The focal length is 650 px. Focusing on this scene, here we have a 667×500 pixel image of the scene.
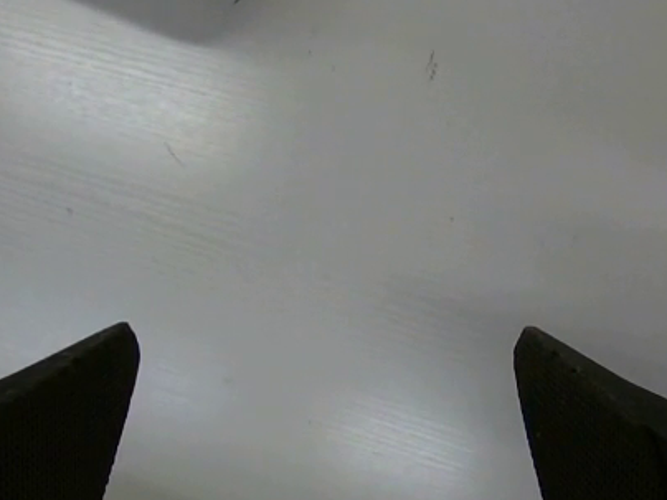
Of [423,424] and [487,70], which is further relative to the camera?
[423,424]

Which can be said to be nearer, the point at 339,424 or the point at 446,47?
the point at 446,47

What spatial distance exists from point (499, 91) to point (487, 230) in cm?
8.1

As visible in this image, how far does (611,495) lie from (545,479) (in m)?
0.033

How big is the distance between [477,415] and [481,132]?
172mm

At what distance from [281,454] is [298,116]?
0.685 ft

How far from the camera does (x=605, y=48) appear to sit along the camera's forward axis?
1.216ft

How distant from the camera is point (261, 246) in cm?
39.2

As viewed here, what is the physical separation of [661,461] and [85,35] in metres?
0.386

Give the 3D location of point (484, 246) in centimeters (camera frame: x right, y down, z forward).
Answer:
(9.1, -0.2, 38.7)

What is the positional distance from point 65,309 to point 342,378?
0.577ft

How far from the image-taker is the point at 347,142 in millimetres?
382

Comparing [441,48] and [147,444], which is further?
[147,444]

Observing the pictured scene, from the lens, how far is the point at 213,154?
0.386 meters

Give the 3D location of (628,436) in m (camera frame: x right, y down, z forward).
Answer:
(0.040, 0.026, 0.087)

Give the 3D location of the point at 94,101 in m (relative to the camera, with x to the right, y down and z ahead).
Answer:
(-0.140, -0.088, 0.385)

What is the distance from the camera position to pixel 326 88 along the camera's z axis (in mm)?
379

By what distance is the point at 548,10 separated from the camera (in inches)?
14.54

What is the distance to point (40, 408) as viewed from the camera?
0.342ft

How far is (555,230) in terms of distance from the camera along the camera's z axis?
384 mm

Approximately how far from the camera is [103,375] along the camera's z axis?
130 mm
